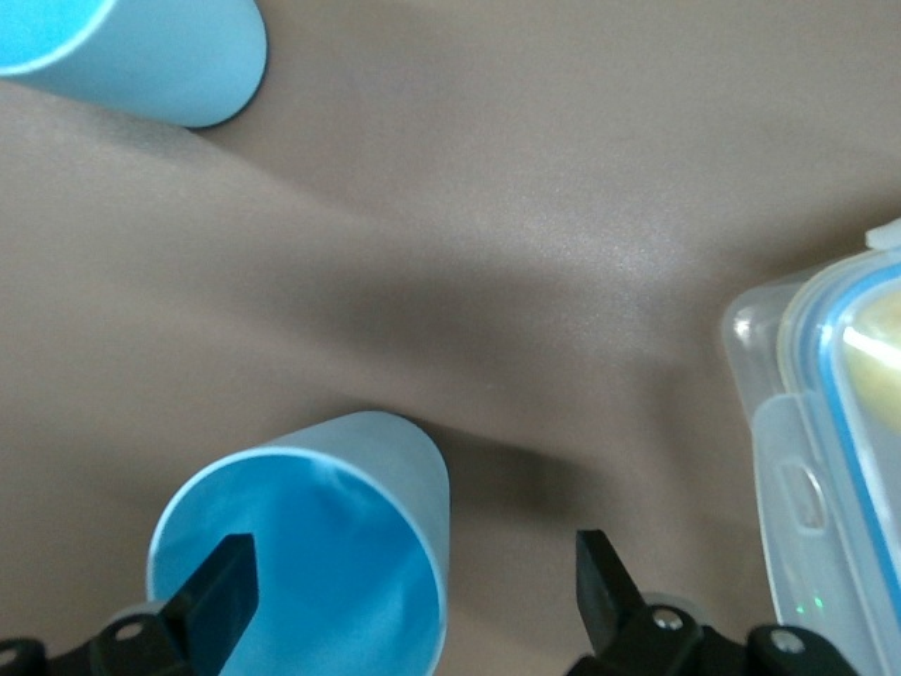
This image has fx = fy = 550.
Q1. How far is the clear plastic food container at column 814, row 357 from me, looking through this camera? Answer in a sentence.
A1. The clear plastic food container at column 814, row 357 sits about 173 mm away.

